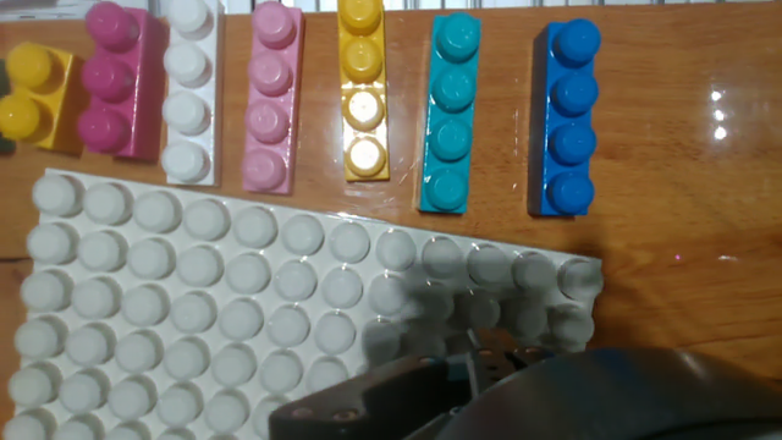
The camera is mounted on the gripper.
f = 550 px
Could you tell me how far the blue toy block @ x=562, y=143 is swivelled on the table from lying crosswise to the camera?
88°.
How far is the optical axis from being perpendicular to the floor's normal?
88°.
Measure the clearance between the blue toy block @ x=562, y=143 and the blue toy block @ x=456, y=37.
45 millimeters.
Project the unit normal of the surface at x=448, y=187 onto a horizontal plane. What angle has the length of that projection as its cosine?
86°.
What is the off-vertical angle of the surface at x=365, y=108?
84°.
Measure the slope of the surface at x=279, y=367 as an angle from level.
9°.
